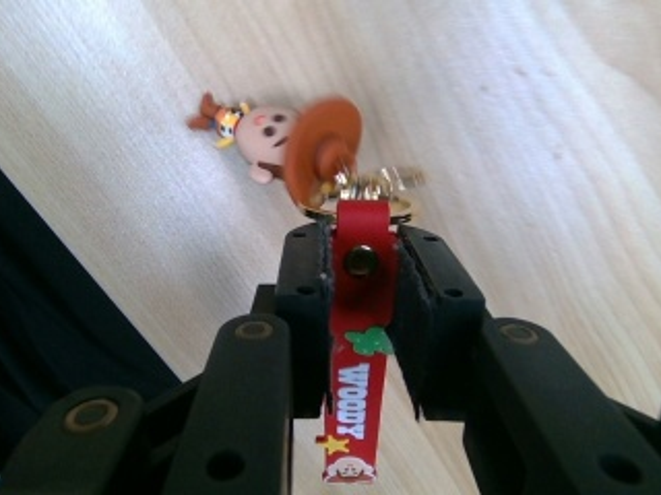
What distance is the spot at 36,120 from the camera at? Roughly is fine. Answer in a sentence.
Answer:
Along the camera's viewing axis, the spot at 36,120 is 19 cm out.
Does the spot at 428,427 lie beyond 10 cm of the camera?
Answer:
Yes
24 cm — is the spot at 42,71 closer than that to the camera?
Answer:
Yes
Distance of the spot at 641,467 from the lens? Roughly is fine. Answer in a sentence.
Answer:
The spot at 641,467 sits 5 cm from the camera.
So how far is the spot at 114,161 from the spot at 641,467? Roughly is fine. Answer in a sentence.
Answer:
The distance of the spot at 114,161 from the spot at 641,467 is about 21 cm.
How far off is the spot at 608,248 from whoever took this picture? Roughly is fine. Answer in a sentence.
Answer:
The distance from the camera to the spot at 608,248 is 23 cm.
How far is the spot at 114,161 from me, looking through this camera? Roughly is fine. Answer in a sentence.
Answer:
The depth at the spot at 114,161 is 20 cm.
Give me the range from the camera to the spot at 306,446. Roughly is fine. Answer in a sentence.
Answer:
The camera is separated from the spot at 306,446 by 25 cm.
